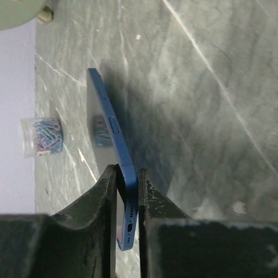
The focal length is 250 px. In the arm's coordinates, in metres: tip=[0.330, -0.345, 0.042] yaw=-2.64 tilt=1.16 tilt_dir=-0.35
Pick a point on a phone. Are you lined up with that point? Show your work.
Phone: at (107, 115)
Where the gripper would land if lowered straight down: (168, 164)
Error right in the picture ≈ -0.027 m
Error up in the picture ≈ 0.031 m
Picture right, in the arm's axes = (cos(yaw), sin(yaw)) = (cos(-2.64), sin(-2.64)) = (-0.877, -0.481)
Picture up, in the arm's axes = (-sin(yaw), cos(yaw)) = (0.481, -0.877)
Move = error right × picture right + error up × picture up = -0.027 × (-0.877, -0.481) + 0.031 × (0.481, -0.877) = (0.039, -0.014) m
Target = tip + move = (0.330, -0.345) + (0.039, -0.014) = (0.369, -0.359) m
Length of the move = √(0.039² + (-0.014)²) = 0.041 m
Lined up (within 0.02 m)? 0.041 ≥ 0.02, so no
